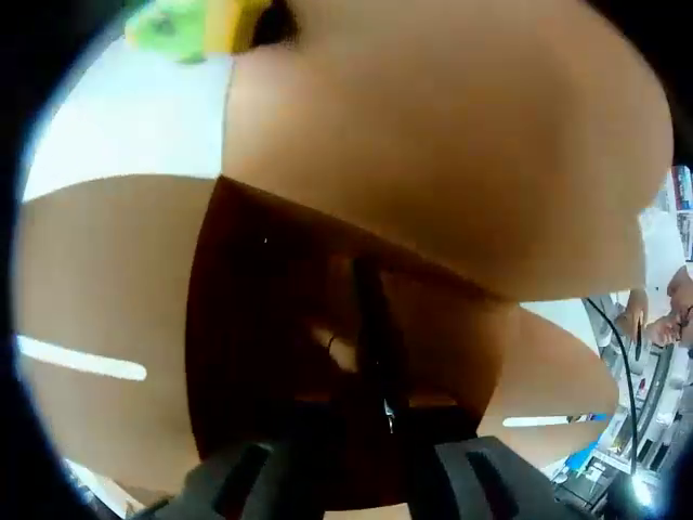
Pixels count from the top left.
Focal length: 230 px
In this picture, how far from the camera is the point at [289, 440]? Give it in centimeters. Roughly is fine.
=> 6
